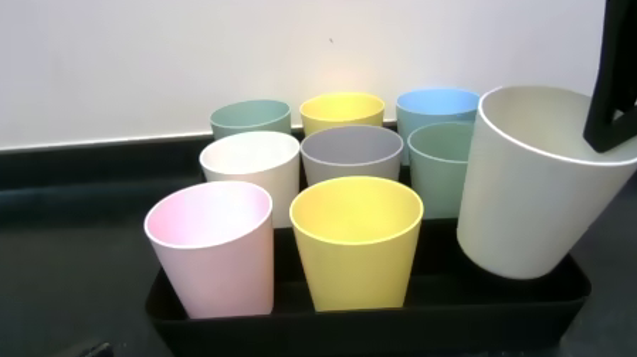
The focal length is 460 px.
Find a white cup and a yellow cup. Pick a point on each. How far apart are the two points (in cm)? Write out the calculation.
White cup: pixel (542, 183), depth ~ 20.6 cm
Yellow cup: pixel (353, 213), depth ~ 30.5 cm
Offset in the image plane ~ 7.6 cm
Depth offset = 30.5 - 20.6 = 9.9 cm
Distance = sqrt(offset in the image plane**2 + depth offset**2) = sqrt(7.6**2 + 9.9**2) = 12.5 cm
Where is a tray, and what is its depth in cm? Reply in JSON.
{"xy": [473, 310], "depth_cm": 25.7}
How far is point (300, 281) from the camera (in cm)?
35.2
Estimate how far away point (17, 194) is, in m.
0.55
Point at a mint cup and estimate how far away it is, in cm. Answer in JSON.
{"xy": [439, 140], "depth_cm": 37.7}
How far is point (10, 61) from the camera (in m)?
0.49
